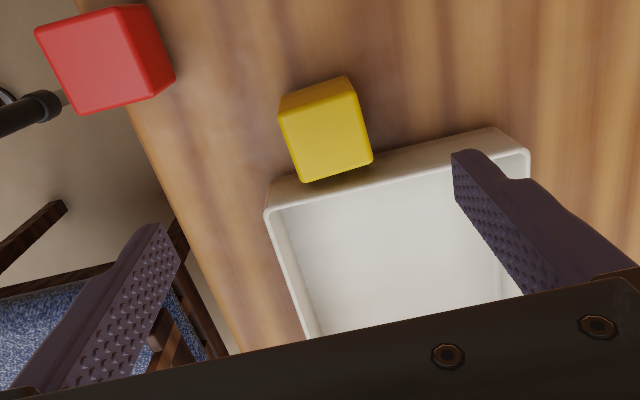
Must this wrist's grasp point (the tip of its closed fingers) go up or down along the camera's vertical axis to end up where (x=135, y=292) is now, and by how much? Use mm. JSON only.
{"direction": "down", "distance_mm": 25}

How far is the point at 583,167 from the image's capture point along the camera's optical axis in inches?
12.51

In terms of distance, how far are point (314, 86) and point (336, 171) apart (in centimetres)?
6.2

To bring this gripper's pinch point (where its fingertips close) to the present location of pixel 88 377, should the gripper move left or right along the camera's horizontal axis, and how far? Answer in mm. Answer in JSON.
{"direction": "left", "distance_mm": 52}

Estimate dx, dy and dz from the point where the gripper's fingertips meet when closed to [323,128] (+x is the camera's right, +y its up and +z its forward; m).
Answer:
(0.007, 0.047, 0.089)

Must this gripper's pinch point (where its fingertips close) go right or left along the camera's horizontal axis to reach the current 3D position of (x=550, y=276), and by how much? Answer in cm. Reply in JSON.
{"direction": "right", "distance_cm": 5.4}

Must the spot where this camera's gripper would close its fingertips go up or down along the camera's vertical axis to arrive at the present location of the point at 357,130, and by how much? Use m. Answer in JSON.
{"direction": "up", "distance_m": 0.046}

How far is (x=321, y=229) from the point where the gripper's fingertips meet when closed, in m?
0.18

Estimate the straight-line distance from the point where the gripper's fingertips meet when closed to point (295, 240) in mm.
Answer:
183

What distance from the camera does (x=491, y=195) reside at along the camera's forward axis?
0.11m

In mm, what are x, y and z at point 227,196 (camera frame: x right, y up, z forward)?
(-73, 3, 315)

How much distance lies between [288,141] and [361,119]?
0.05m

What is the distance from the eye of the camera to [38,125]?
1018mm

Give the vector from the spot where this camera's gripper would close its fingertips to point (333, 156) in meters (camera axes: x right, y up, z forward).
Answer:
(0.013, 0.031, 0.098)

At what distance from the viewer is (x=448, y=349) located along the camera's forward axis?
2.25 inches

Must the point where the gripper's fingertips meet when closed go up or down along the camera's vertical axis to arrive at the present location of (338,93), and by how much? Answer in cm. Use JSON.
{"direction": "up", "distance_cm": 6.7}

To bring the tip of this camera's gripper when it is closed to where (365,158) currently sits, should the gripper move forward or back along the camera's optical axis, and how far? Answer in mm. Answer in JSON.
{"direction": "forward", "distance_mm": 99}

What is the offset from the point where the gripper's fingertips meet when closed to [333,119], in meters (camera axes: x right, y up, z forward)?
(0.013, 0.052, 0.087)

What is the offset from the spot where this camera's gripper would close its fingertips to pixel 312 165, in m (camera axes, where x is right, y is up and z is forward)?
(0.000, 0.026, 0.100)
